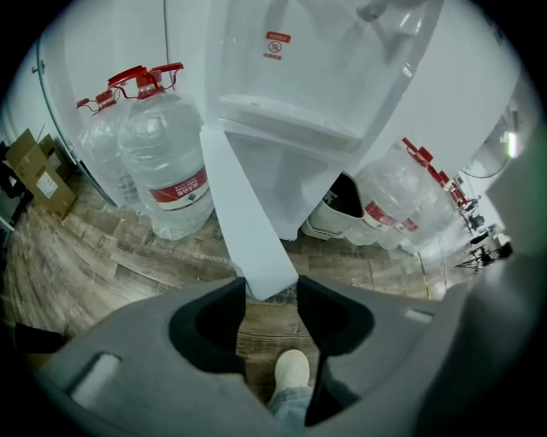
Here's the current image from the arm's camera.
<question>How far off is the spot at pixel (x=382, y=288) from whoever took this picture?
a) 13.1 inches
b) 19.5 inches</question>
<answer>b</answer>
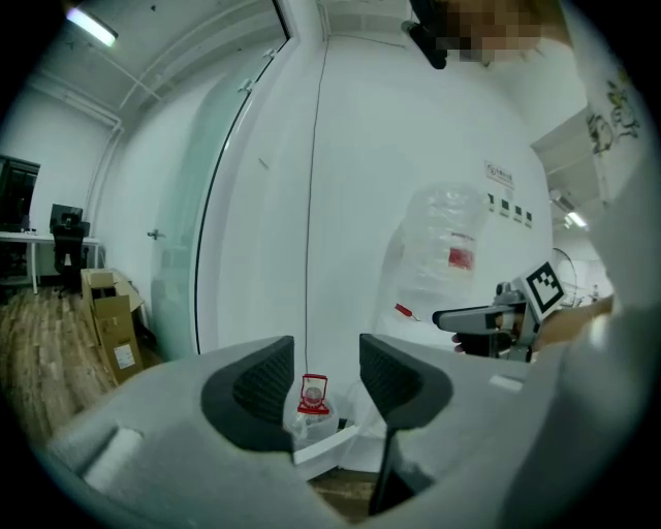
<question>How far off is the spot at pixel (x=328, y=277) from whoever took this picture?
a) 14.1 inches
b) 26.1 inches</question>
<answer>b</answer>
